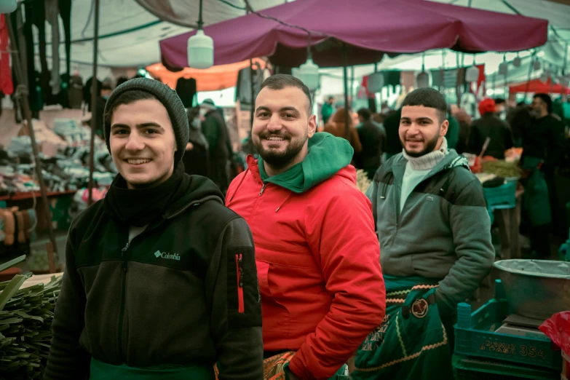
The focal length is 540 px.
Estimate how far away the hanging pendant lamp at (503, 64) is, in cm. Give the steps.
Endpoints: (504, 53), (504, 75)
Real size ≈ 42.9 cm
Apparent size = 75 - 53 = 22 px
Distance from the camera = focal length * real size / apparent size = 540 * 42.9 / 22 = 1053.0 cm
